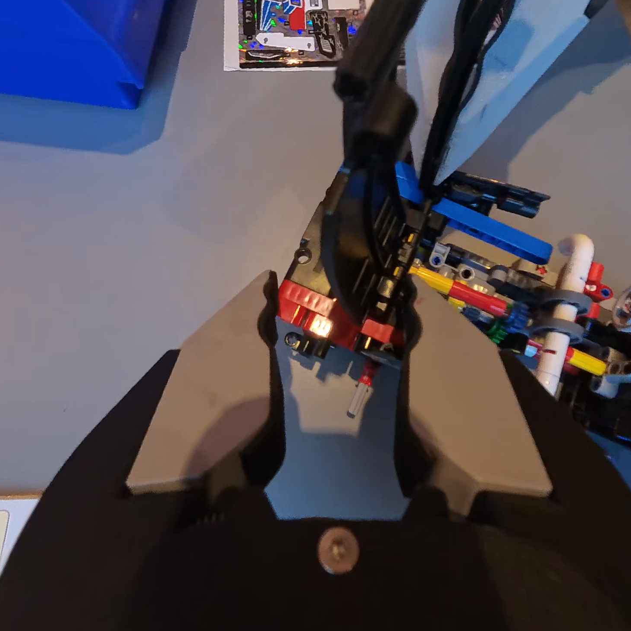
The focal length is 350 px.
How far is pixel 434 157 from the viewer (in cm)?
13.3

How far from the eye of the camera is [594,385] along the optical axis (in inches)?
6.08

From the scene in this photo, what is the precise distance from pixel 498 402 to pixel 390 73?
0.226 ft

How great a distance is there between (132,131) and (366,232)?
18.7 cm

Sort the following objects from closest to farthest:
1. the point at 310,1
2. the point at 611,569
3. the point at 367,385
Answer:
1. the point at 611,569
2. the point at 367,385
3. the point at 310,1

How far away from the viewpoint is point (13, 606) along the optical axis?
52mm

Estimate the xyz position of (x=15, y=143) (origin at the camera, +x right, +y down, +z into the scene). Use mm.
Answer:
(-173, -100, 214)

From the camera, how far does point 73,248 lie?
0.663 feet

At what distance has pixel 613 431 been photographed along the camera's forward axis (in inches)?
5.78

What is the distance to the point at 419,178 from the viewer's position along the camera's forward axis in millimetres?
145

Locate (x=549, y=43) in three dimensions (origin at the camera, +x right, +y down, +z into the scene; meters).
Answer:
(0.075, -0.086, 0.103)

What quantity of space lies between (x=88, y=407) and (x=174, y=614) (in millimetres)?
170

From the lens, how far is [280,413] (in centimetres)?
7.9

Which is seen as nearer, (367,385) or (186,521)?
(186,521)

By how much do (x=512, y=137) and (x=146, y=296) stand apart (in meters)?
0.240

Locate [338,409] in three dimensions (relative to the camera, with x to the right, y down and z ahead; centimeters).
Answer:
(1.3, 4.9, 18.3)

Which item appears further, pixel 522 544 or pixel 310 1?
pixel 310 1

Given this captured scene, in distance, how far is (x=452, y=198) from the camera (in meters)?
0.151

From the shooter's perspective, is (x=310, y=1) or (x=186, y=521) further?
(x=310, y=1)

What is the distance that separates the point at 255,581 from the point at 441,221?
5.61 inches

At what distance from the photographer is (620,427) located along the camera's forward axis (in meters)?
0.143

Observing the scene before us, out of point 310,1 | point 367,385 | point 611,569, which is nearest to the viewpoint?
point 611,569
